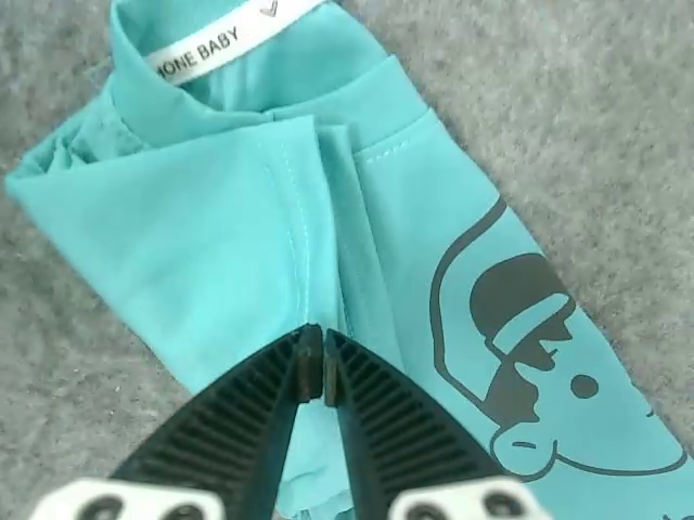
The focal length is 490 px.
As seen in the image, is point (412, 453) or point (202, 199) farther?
point (202, 199)

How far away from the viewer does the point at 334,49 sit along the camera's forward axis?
143 mm

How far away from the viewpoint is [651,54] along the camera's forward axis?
0.172m

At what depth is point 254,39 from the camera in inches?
5.59

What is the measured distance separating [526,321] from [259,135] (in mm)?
109

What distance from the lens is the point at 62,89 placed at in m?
0.155

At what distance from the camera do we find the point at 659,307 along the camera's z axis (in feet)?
0.640

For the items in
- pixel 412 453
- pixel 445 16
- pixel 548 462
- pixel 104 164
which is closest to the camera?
pixel 412 453

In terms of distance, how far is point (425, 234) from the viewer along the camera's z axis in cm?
16.3

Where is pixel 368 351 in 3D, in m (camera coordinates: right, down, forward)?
(0.003, 0.022, 0.117)

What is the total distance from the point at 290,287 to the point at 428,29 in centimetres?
9.7

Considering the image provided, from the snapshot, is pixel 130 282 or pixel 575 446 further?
pixel 575 446

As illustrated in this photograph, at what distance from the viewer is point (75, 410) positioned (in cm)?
17.9

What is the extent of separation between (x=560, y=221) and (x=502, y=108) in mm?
47

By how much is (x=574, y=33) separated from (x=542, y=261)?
79 mm

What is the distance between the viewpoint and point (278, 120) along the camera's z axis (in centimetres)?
14.3

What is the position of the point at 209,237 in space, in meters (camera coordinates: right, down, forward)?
(-0.043, -0.007, 0.142)

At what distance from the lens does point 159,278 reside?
141 millimetres

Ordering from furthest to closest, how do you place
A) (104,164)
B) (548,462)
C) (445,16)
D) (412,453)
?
1. (548,462)
2. (445,16)
3. (104,164)
4. (412,453)

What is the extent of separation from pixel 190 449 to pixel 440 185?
0.109m

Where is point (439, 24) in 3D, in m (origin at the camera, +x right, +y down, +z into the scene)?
(0.027, -0.078, 0.163)

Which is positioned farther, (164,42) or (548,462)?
(548,462)

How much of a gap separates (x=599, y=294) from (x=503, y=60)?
96mm
